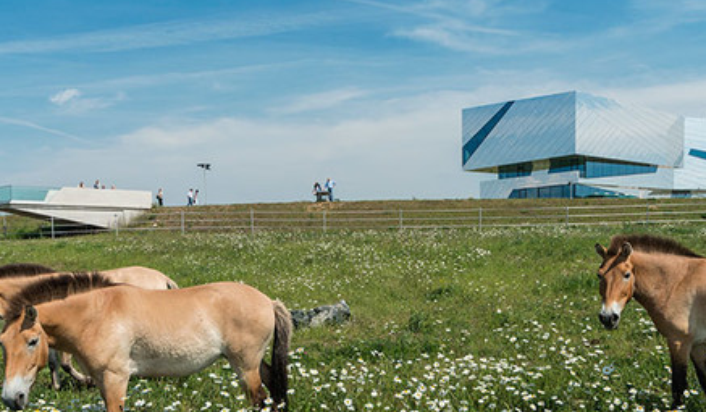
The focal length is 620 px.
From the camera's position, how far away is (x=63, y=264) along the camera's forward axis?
30.3 meters

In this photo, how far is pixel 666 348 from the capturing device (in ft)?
35.1

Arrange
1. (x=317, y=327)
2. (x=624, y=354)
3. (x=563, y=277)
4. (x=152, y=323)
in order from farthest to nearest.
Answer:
(x=563, y=277) → (x=317, y=327) → (x=624, y=354) → (x=152, y=323)

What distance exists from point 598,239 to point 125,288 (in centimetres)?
2212

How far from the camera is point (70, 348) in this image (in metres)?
6.48

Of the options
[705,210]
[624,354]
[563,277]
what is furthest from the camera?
[705,210]

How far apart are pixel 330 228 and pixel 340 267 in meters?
20.7

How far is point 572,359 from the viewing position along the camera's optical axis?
9.62 meters

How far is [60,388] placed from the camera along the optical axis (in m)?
9.44

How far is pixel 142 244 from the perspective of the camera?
111 ft

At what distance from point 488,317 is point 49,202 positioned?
4389 centimetres

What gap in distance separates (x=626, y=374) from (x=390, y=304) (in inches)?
321

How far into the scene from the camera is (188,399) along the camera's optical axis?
27.1 feet

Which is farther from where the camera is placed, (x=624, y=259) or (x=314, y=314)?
(x=314, y=314)

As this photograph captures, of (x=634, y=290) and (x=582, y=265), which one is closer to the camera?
(x=634, y=290)

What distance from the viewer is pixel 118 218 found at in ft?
166

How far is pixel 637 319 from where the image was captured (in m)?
13.0

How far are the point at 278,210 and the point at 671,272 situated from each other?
46.8 metres

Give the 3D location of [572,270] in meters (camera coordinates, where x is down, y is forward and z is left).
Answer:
(2.02, 19.24, -6.70)

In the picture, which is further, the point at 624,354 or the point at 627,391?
the point at 624,354

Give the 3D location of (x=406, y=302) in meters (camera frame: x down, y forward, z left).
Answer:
(2.69, 16.93, -1.44)

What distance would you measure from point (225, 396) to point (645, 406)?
5331mm

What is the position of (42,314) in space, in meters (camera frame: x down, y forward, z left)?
(1.15, 6.36, 3.31)
